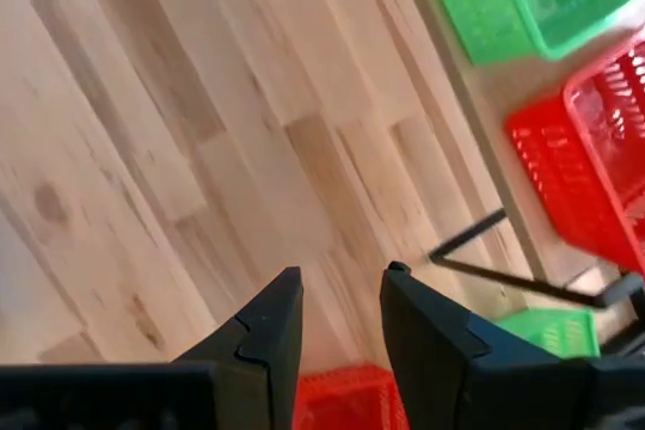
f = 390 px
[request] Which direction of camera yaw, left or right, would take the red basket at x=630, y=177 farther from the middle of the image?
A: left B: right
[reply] A
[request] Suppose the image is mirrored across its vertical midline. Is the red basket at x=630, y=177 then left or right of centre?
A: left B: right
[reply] A
